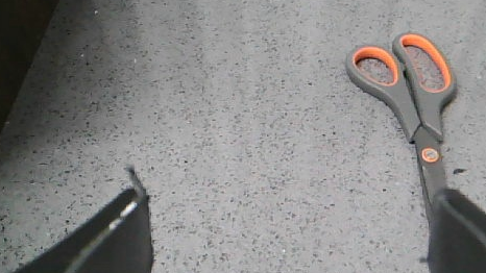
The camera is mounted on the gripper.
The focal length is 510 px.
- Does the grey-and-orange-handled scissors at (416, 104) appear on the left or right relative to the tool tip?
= right
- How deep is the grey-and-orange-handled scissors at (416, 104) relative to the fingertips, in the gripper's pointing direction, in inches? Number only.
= 9.1
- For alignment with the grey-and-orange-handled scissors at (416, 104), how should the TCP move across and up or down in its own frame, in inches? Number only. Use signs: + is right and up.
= [3.4, -2.7]
